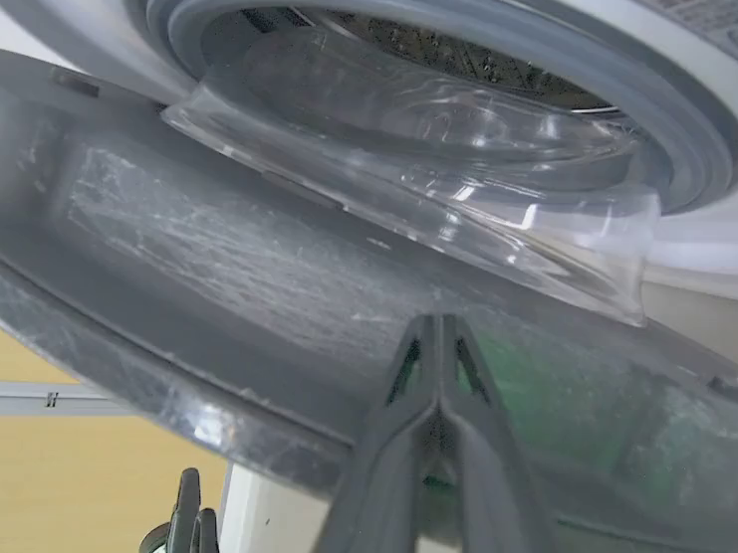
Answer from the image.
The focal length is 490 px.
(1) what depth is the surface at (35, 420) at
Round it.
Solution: Maybe 1.04 meters.
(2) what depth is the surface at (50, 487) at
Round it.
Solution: Maybe 1.05 meters.
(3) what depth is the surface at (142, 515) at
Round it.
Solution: Maybe 1.13 meters.
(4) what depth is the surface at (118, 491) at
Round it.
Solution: Maybe 1.11 meters.
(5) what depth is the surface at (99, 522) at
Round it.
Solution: Maybe 1.09 meters.
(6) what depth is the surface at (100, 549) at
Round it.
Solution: Maybe 1.09 meters.
